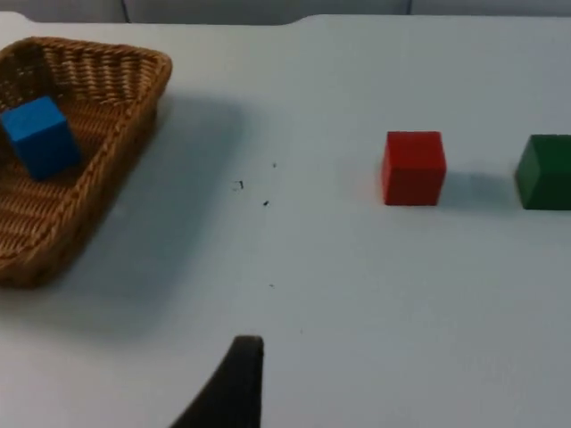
Query: Is the 13 centimetres opening of the gripper wide enough for the red cube @ x=413, y=171? Reply YES or NO.
Result: YES
Query: Should the basket @ x=105, y=86 go left or right if it is to be horizontally centred in this photo?
Result: right
Query: If the robot picked up the basket @ x=105, y=86 and carried it over to the red cube @ x=413, y=171, would it move up or down in the image?
Result: down
